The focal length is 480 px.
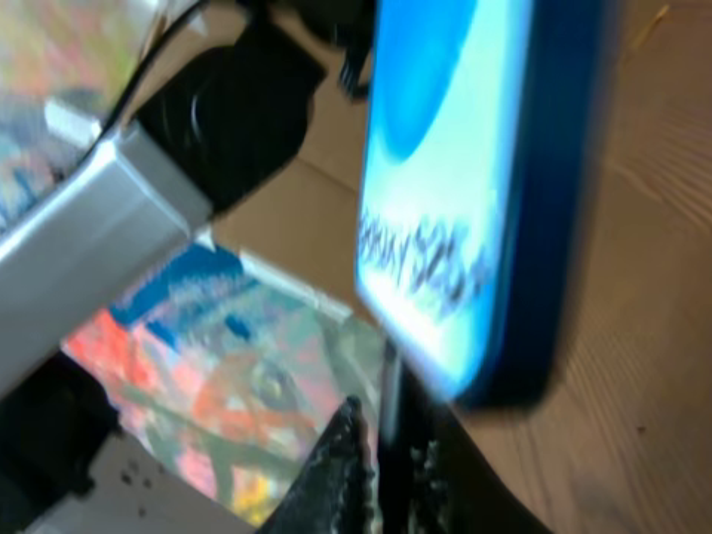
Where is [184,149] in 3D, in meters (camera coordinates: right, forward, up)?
(-0.070, 0.200, 0.049)

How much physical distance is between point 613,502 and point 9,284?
0.413 meters

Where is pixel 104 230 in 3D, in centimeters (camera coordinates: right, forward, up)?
(-11.0, 21.4, 1.6)

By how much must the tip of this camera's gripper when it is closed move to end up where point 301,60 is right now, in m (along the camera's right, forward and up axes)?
(-0.025, 0.100, 0.118)

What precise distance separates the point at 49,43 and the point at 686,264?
2.971 ft

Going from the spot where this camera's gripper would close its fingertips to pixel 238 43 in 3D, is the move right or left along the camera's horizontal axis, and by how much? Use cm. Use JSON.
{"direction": "left", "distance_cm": 4.9}

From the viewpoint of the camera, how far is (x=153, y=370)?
3.273 ft

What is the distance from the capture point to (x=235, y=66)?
0.191 m

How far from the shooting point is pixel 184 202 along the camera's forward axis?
0.681 ft

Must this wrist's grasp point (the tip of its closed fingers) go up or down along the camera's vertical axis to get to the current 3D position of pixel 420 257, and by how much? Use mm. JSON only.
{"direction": "up", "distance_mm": 36}

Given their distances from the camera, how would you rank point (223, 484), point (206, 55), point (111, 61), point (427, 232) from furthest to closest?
1. point (223, 484)
2. point (111, 61)
3. point (206, 55)
4. point (427, 232)

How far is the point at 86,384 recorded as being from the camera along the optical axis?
0.311m

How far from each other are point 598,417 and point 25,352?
416mm

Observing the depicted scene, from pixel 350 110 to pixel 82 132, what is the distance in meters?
0.457

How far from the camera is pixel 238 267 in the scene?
87.9 centimetres

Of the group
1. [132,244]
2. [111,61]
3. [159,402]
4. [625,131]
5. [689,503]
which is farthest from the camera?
[159,402]

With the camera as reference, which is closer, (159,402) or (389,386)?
(389,386)

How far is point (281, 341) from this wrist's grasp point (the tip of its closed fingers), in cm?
87.3

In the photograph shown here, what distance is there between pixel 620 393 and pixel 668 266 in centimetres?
12.5

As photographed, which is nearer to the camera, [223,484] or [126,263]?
[126,263]

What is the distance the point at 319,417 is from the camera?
103.0 cm

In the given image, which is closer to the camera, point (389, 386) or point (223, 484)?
point (389, 386)

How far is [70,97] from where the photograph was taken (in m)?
0.787

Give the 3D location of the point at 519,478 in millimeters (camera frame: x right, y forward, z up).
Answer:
(156, 452, -201)

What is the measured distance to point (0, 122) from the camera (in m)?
0.809

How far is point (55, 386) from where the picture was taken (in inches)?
11.61

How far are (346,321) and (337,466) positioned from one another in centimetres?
84.8
